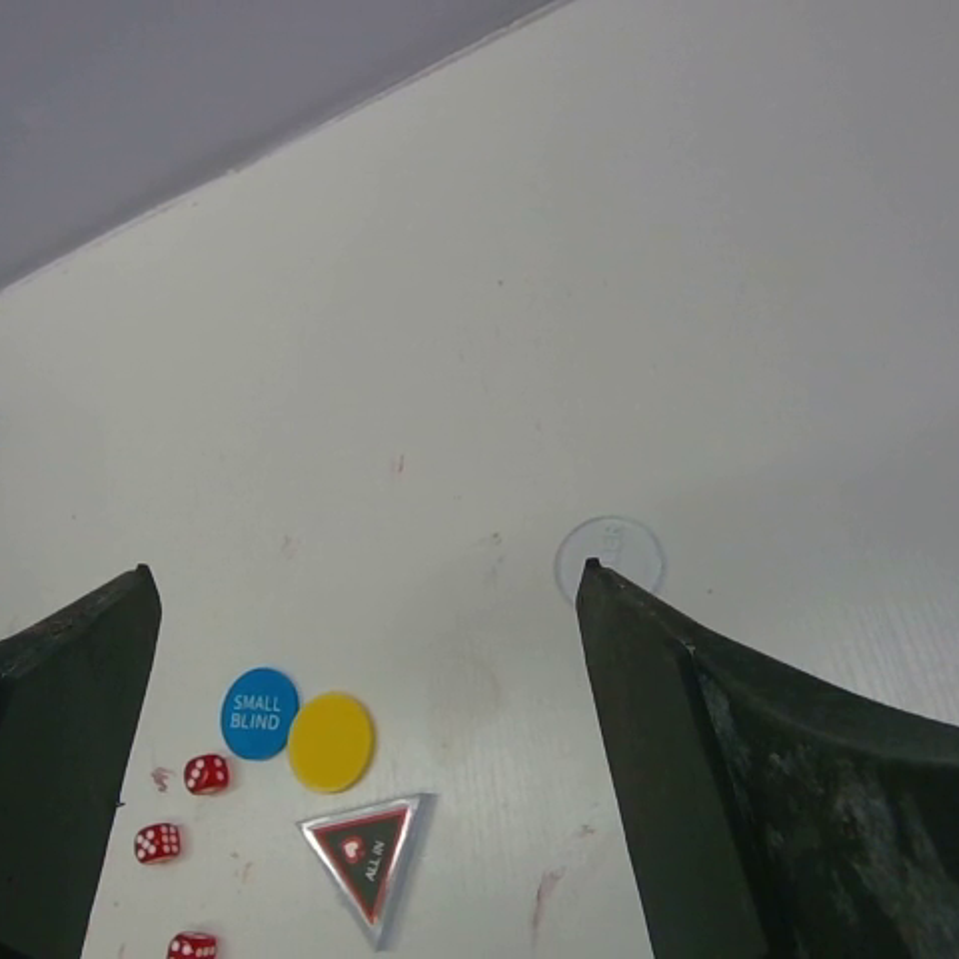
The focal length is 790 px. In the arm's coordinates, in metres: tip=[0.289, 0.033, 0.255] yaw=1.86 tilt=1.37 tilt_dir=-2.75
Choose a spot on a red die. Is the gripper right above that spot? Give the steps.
Red die: at (204, 770)
Spot straight below the gripper: (641, 752)
Gap right in the image ~ -0.234 m
Gap up in the image ~ 0.007 m (as if seen from straight overhead; perspective puts the point's pixel below the landing spot)
Image right, in the arm's axes = (cos(yaw), sin(yaw)) = (cos(1.86), sin(1.86)) = (-0.285, 0.958)
Image up, in the arm's axes = (-sin(yaw), cos(yaw)) = (-0.958, -0.285)
Move = gap right * image right + gap up * image up = -0.234 * (-0.285, 0.958) + 0.007 * (-0.958, -0.285) = (0.060, -0.226) m
Target = tip + move = (0.289, 0.033) + (0.060, -0.226) = (0.349, -0.193) m
Distance to move = sqrt(0.060**2 + (-0.226)**2) = 0.234 m
Lined up (within 0.02 m)? 0.234 >= 0.02, so no
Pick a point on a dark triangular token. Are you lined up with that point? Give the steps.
Dark triangular token: at (364, 848)
Spot straight below the gripper: (641, 752)
Gap right in the image ~ -0.133 m
Gap up in the image ~ -0.034 m
Image right, in the arm's axes = (cos(yaw), sin(yaw)) = (cos(1.86), sin(1.86)) = (-0.285, 0.958)
Image up, in the arm's axes = (-sin(yaw), cos(yaw)) = (-0.958, -0.285)
Move = gap right * image right + gap up * image up = -0.133 * (-0.285, 0.958) + (-0.034) * (-0.958, -0.285) = (0.070, -0.118) m
Target = tip + move = (0.289, 0.033) + (0.070, -0.118) = (0.359, -0.085) m
Distance to move = sqrt(0.070**2 + (-0.118)**2) = 0.137 m
Lined up (within 0.02 m)? 0.137 >= 0.02, so no
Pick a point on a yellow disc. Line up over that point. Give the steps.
Yellow disc: at (334, 734)
Spot straight below the gripper: (641, 752)
Gap right in the image ~ -0.153 m
Gap up in the image ~ 0.021 m
Image right, in the arm's axes = (cos(yaw), sin(yaw)) = (cos(1.86), sin(1.86)) = (-0.285, 0.958)
Image up, in the arm's axes = (-sin(yaw), cos(yaw)) = (-0.958, -0.285)
Move = gap right * image right + gap up * image up = -0.153 * (-0.285, 0.958) + 0.021 * (-0.958, -0.285) = (0.023, -0.153) m
Target = tip + move = (0.289, 0.033) + (0.023, -0.153) = (0.312, -0.120) m
Distance to move = sqrt(0.023**2 + (-0.153)**2) = 0.155 m
Lined up before moving (within 0.02 m)? 0.155 >= 0.02, so no
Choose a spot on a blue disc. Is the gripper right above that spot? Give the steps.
Blue disc: at (262, 700)
Spot straight below the gripper: (641, 752)
Gap right in the image ~ -0.200 m
Gap up in the image ~ 0.043 m
Image right, in the arm's axes = (cos(yaw), sin(yaw)) = (cos(1.86), sin(1.86)) = (-0.285, 0.958)
Image up, in the arm's axes = (-sin(yaw), cos(yaw)) = (-0.958, -0.285)
Move = gap right * image right + gap up * image up = -0.200 * (-0.285, 0.958) + 0.043 * (-0.958, -0.285) = (0.016, -0.204) m
Target = tip + move = (0.289, 0.033) + (0.016, -0.204) = (0.305, -0.171) m
Distance to move = sqrt(0.016**2 + (-0.204)**2) = 0.205 m
Lined up (within 0.02 m)? 0.205 >= 0.02, so no
